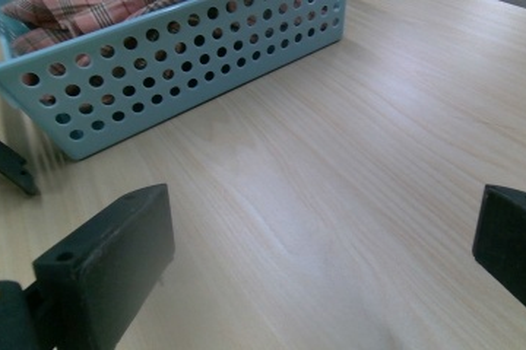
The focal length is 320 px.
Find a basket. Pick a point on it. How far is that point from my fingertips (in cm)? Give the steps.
Where the fingertips would meet: at (318, 193), depth ~ 11.2 cm
Basket: at (98, 86), depth ~ 21.1 cm
Ahead = object depth - fingertip depth = 21.1 - 11.2 = 9.9 cm
Right of the fingertips ~ -13.9 cm
Down from the fingertips ~ -6.5 cm
Total distance = sqrt(ahead**2 + right**2 + down**2) = sqrt(9.9**2 + (-13.9)**2 + (-6.5)**2) = 18.3 cm
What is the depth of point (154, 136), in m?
0.250
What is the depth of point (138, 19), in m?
0.194
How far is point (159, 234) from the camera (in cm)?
8.4
